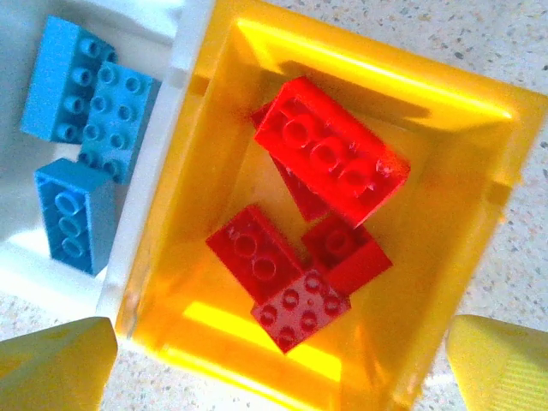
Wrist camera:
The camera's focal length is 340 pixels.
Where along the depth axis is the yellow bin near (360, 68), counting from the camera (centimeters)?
The camera is 11.9cm from the yellow bin near (360, 68).

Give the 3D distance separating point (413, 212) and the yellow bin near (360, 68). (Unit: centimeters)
I get 8.6cm.

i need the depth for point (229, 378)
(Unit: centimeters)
I'd say 17.1cm.

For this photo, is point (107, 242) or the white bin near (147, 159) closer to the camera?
The white bin near (147, 159).

